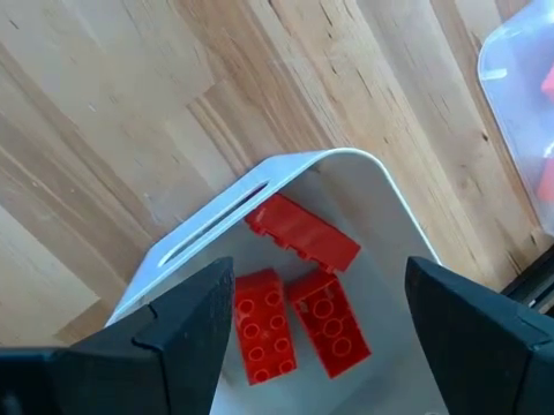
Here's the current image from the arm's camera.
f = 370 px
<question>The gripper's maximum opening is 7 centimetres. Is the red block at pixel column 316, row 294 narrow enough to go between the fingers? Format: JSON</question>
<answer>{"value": true}</answer>
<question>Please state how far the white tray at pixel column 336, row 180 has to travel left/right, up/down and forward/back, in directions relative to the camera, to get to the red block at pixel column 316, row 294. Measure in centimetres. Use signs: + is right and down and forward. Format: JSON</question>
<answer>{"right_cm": -1.2, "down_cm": 7.0, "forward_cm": 0.4}</answer>
